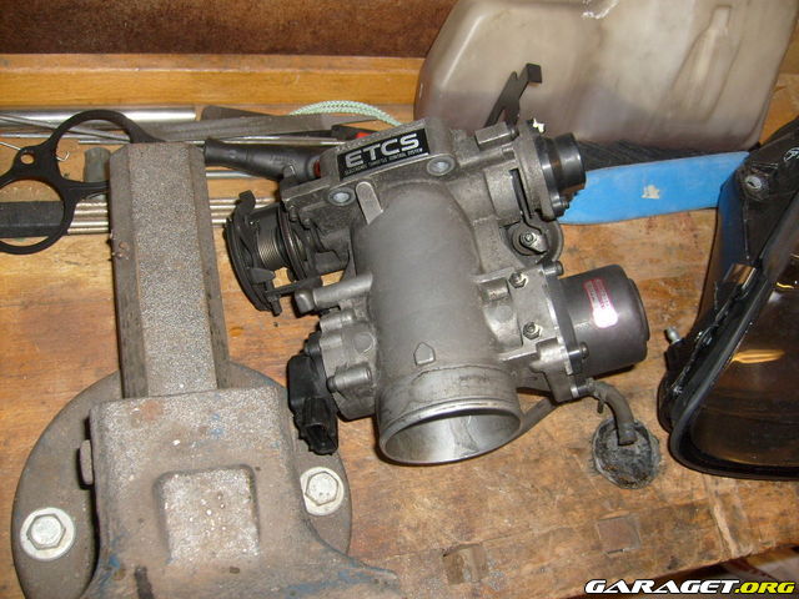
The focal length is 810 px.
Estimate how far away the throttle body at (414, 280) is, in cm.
46.4
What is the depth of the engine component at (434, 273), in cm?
46.4
